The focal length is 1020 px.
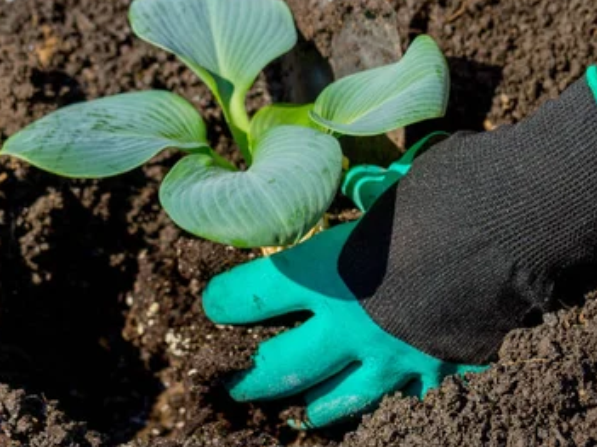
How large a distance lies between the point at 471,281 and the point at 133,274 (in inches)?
28.1

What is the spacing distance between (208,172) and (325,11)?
450 millimetres

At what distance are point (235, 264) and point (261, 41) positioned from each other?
0.38 m

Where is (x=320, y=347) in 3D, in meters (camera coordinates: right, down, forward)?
(0.03, 0.19, 1.56)

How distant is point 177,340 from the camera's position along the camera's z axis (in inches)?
71.2

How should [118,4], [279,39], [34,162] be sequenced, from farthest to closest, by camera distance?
[118,4] > [279,39] > [34,162]

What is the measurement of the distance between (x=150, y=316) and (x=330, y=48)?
1.90ft

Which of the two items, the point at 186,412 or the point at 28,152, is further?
the point at 186,412

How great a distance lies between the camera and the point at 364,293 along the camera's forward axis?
154 centimetres

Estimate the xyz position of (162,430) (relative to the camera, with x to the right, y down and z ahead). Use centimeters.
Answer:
(-23, 35, 175)

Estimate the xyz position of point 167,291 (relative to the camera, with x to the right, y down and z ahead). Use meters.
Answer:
(-0.24, 0.12, 1.84)

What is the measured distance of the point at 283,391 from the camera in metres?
1.60

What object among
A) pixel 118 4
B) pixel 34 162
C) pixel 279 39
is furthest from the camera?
pixel 118 4

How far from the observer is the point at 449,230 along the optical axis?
4.91 ft

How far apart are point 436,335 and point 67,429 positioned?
556 mm

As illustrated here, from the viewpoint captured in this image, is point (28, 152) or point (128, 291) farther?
point (128, 291)

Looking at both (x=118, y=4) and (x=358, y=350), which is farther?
(x=118, y=4)

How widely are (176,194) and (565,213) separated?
1.79 ft

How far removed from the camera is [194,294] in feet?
5.98

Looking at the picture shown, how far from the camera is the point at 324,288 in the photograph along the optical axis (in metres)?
1.56

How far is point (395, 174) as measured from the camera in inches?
66.0

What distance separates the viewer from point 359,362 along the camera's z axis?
163cm

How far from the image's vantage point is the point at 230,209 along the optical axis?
134cm
